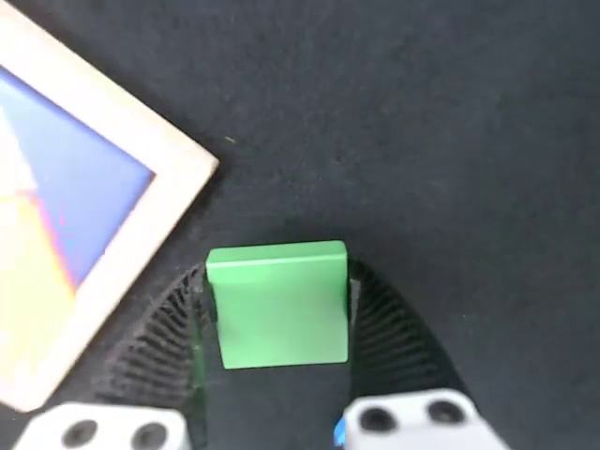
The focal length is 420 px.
The tray seen at (113, 112) is how far from the camera?
[A] 66 millimetres
[B] 117 millimetres
=> [B] 117 millimetres
The spot at (427, 43) is how far from the camera?
[A] 27 millimetres
[B] 13 millimetres
[C] 56 millimetres
[D] 116 millimetres
=> [D] 116 millimetres
The spot at (185, 108) is how far from the camera?
[A] 121 millimetres
[B] 385 millimetres
[C] 216 millimetres
[D] 68 millimetres
=> [A] 121 millimetres
The spot at (280, 65) is how far from the camera?
[A] 166 millimetres
[B] 333 millimetres
[C] 235 millimetres
[D] 117 millimetres
=> [D] 117 millimetres
The spot at (449, 55) is how far from the camera?
[A] 117 millimetres
[B] 204 millimetres
=> [A] 117 millimetres
The spot at (92, 264) is how far from the camera?
[A] 92 millimetres
[B] 282 millimetres
[C] 134 millimetres
[D] 194 millimetres
=> [C] 134 millimetres
